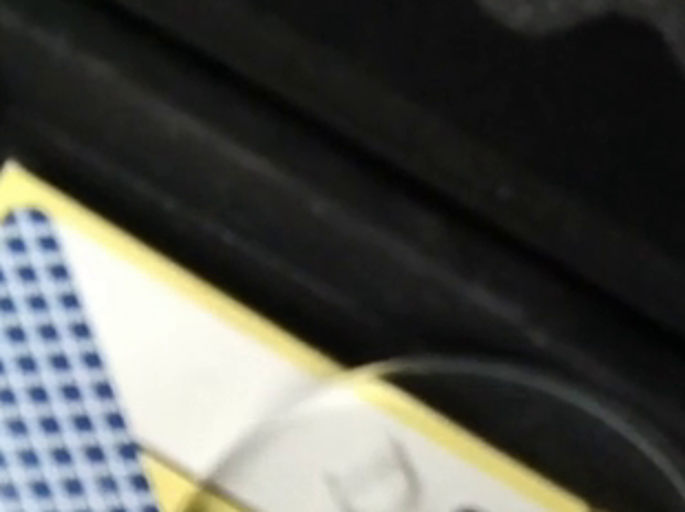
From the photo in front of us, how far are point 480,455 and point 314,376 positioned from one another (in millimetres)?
18

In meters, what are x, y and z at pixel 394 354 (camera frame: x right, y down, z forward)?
(0.005, 0.010, 0.115)

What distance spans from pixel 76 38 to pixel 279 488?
46 millimetres

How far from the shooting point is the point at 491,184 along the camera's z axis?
0.344ft

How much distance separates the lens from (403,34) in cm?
10.4

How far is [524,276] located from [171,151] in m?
0.036

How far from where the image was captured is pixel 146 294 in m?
0.112

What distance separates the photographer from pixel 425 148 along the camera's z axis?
10.5 centimetres

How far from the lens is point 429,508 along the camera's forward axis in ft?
0.340

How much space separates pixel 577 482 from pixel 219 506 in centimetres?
3.3

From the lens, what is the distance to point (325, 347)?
11.3 centimetres

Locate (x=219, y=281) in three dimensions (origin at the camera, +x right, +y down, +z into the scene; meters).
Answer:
(-0.013, 0.003, 0.115)

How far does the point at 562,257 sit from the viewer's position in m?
0.105

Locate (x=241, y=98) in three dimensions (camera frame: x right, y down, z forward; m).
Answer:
(-0.009, -0.015, 0.105)

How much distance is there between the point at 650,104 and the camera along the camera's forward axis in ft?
0.332

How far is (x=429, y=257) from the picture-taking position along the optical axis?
0.337ft

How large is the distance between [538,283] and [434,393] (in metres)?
0.014
